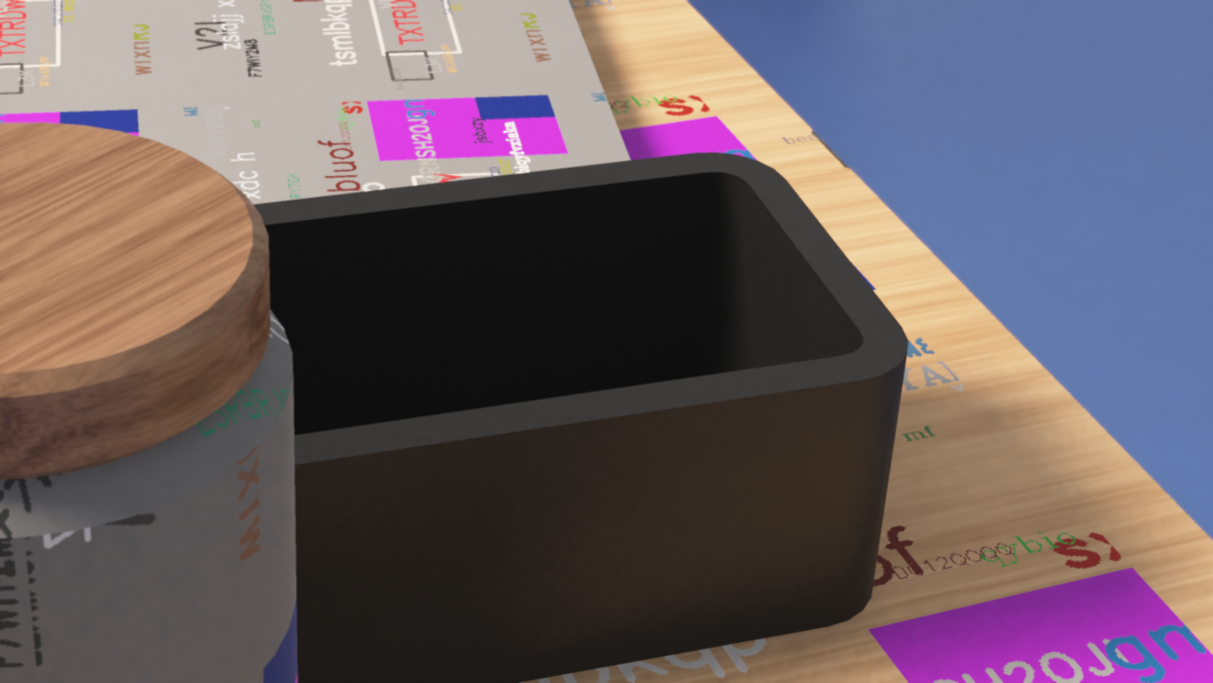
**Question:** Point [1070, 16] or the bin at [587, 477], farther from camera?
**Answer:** Point [1070, 16]

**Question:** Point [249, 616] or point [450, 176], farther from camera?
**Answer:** Point [450, 176]

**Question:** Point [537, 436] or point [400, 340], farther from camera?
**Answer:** Point [400, 340]

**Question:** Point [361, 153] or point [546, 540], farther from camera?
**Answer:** Point [361, 153]

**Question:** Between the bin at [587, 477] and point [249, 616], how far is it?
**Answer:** 108mm

